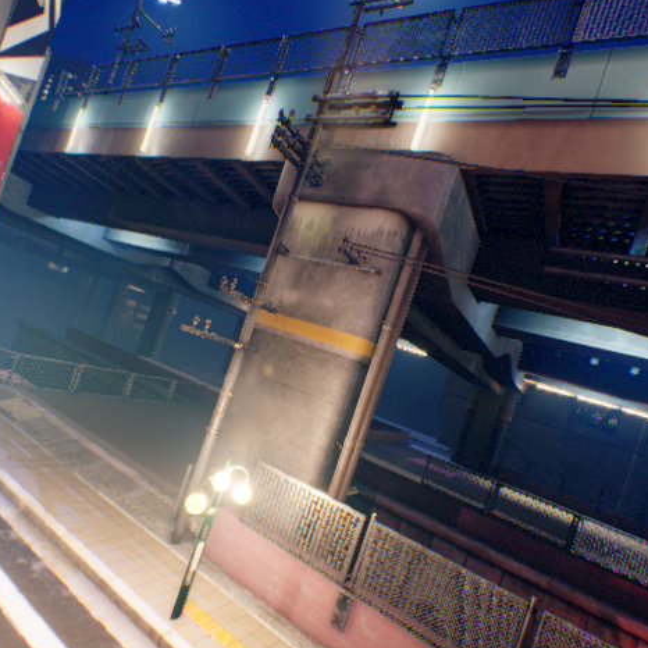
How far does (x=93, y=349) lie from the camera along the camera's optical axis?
2769 cm

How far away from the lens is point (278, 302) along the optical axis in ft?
34.9

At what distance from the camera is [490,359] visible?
83.6ft

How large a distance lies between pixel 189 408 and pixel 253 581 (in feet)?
47.4

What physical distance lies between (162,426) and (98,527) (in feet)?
27.2

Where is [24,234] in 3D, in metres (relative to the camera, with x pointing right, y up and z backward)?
(-44.18, 13.20, -61.45)

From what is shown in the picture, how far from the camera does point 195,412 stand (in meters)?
20.6

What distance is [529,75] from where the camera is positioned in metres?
10.0

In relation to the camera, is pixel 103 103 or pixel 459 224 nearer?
pixel 459 224

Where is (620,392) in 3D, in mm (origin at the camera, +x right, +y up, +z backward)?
(15443, -3681, -25194)

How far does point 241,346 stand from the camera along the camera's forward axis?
812 centimetres

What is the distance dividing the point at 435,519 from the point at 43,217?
90.9ft

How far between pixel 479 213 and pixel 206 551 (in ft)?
33.2

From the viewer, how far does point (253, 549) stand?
25.9 feet

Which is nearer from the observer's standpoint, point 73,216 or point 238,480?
point 238,480

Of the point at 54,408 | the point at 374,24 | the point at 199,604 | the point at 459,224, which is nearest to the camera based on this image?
the point at 199,604

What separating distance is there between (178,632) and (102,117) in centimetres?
1844

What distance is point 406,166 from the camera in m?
9.89

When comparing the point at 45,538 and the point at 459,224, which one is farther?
the point at 459,224

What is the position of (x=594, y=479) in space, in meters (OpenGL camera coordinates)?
(23.99, -14.03, -42.45)

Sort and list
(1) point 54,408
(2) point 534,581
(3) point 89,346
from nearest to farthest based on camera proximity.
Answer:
(1) point 54,408, (2) point 534,581, (3) point 89,346

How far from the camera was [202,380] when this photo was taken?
33.3 m

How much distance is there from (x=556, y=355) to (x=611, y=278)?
1698 cm
